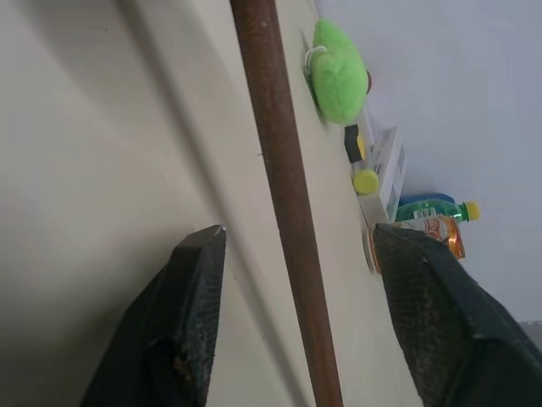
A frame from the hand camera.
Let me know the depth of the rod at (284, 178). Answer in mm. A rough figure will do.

The depth of the rod at (284, 178) is 89 millimeters.

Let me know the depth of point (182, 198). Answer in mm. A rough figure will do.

The depth of point (182, 198) is 114 millimeters.

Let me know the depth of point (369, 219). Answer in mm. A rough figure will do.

The depth of point (369, 219) is 482 millimeters.

